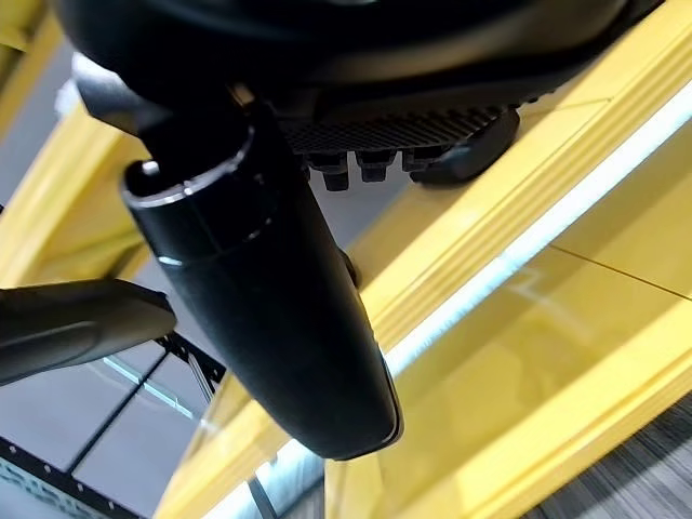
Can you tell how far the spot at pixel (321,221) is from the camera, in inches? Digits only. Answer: 2.5
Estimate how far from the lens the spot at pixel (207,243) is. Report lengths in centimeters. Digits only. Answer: 5.3
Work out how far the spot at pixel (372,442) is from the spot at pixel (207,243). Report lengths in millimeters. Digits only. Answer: 67
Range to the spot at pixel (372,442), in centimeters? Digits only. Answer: 8.6
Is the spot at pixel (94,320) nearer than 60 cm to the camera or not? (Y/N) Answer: Y
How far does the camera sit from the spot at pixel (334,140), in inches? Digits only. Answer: 2.8
